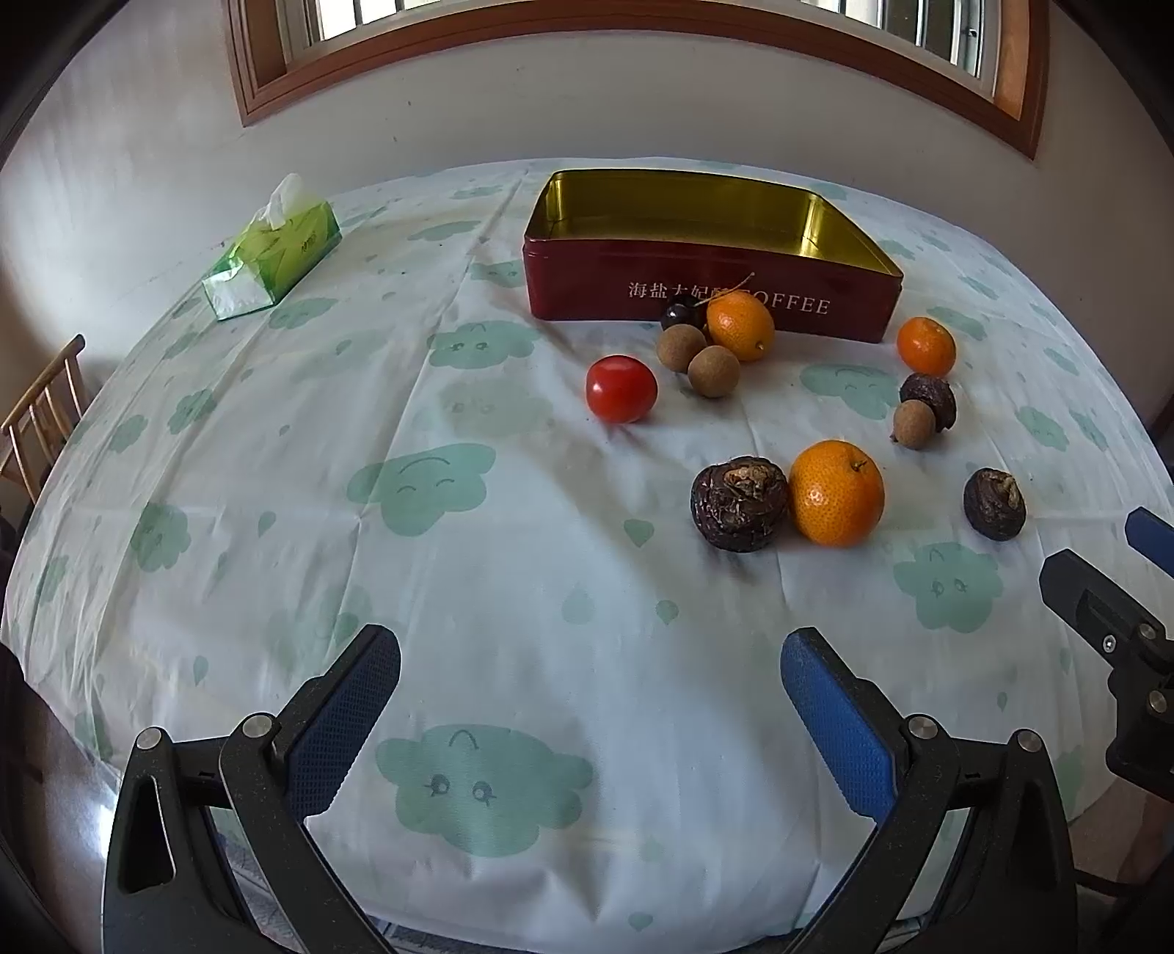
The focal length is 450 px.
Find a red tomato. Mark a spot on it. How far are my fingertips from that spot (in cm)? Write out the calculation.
Where the fingertips would meet: pixel (589, 614), depth: about 13.1 cm
Red tomato: pixel (621, 385), depth: about 18.4 cm
Forward = object depth - fingertip depth = 18.4 - 13.1 = 5.3 cm
Right of the fingertips: about 1.4 cm
Down from the fingertips: about -8.1 cm
Straight-line distance = sqrt(forward^2 + right^2 + down^2) = sqrt(5.3^2 + 1.4^2 + (-8.1)^2) = 9.8 cm
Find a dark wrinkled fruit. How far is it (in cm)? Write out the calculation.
Position in the image: (739, 498)
Edges: (739, 457), (739, 552)
Span in pixels = 552 - 457 = 95 px
Actual span: about 3.4 cm
Distance = focal length * actual span / span in pixels = 450 * 3.4 / 95 = 16.1 cm
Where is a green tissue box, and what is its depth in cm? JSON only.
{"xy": [291, 233], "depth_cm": 30.7}
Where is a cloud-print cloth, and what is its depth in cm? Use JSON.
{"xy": [588, 766], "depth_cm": 12.0}
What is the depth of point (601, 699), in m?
0.133
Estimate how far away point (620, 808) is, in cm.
11.2
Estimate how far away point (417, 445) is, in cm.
19.8
